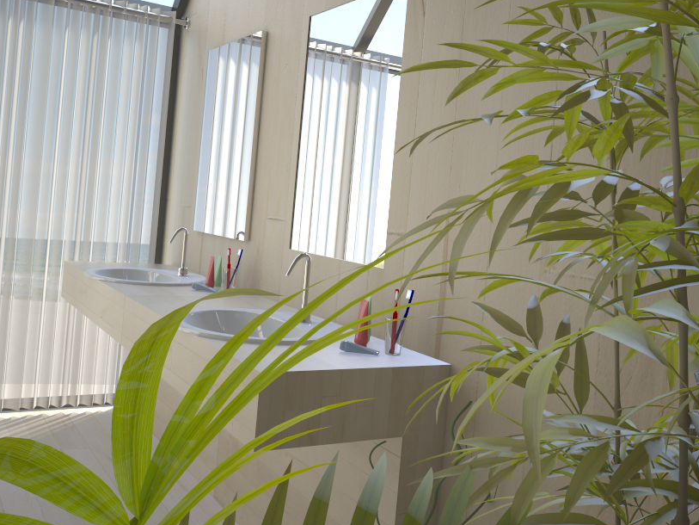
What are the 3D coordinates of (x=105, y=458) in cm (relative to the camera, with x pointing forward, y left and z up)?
(334, 104, -83)

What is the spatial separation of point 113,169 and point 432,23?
7.79 ft

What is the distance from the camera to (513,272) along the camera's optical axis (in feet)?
5.84

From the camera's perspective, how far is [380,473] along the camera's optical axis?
0.60m

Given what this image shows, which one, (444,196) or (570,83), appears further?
(444,196)

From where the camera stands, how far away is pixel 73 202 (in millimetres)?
3851

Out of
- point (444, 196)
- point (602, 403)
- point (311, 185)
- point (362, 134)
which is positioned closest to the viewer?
point (602, 403)

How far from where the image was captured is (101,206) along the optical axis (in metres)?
3.93

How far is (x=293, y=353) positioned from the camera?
1953mm

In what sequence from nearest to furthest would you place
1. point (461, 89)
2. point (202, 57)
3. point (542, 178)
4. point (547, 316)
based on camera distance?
1. point (542, 178)
2. point (461, 89)
3. point (547, 316)
4. point (202, 57)

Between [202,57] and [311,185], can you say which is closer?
[311,185]

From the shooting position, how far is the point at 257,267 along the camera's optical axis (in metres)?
3.08

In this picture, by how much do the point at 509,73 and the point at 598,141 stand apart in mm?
1299

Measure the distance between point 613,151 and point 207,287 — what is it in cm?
229

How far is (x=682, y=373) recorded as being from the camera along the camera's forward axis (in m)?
0.73

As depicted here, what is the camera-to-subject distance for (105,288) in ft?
9.88

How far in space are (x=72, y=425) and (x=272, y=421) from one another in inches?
93.1

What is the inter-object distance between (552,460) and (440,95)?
156 centimetres

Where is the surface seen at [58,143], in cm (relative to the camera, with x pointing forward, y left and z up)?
(381, 145, 59)

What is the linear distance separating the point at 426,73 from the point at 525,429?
1.81 metres

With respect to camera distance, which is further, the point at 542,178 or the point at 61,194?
the point at 61,194

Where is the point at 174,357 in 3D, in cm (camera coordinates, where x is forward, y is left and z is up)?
(223, 50, -27)

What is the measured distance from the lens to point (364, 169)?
239 cm
